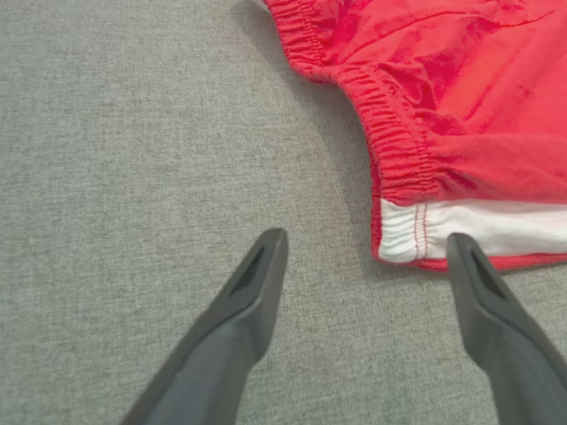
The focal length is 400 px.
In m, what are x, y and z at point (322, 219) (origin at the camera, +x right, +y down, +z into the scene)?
(0.015, 0.003, 0.154)

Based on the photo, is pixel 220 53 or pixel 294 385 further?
pixel 220 53

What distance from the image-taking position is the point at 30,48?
0.628 ft

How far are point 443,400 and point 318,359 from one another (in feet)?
0.148

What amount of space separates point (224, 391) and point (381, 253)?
0.274 feet

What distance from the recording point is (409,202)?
0.142 m

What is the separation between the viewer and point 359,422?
0.121 metres

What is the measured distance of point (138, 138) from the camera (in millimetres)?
167

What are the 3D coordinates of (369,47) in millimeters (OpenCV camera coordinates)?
(39, -76, 180)

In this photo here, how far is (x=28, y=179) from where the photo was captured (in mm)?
154

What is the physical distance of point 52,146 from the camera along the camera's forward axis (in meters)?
0.162

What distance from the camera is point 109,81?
0.183 m

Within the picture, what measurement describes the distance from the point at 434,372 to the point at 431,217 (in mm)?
56

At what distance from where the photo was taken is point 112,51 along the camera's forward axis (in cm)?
19.4

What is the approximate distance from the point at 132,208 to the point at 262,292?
0.082 meters

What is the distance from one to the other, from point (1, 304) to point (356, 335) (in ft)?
0.361

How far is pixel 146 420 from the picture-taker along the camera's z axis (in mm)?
64

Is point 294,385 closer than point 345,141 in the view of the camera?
Yes

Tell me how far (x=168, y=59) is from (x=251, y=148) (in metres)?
0.064

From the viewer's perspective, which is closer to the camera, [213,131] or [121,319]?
[121,319]

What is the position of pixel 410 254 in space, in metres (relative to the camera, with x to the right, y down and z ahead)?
(0.046, 0.015, 0.139)
